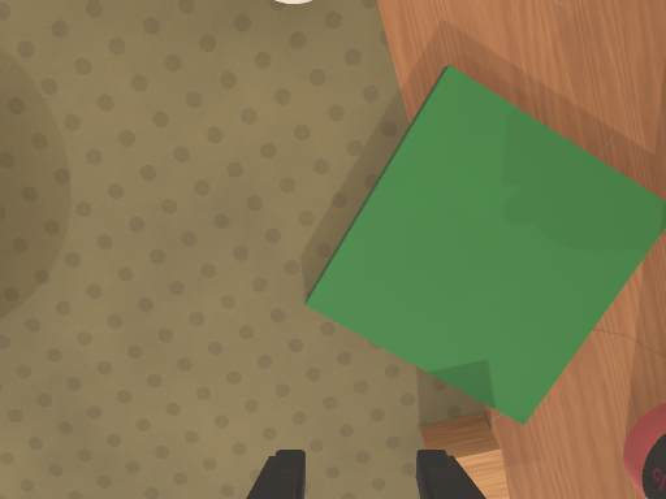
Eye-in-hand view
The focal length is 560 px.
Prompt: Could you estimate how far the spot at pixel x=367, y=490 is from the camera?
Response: Depth: 24.8 centimeters.

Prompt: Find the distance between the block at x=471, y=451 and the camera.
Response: 21.7 centimeters, roughly.

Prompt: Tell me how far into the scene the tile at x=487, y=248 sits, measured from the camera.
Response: 21.6 centimeters.

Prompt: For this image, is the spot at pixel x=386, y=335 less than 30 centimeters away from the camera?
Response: Yes

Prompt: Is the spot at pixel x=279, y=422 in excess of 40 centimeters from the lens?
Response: No

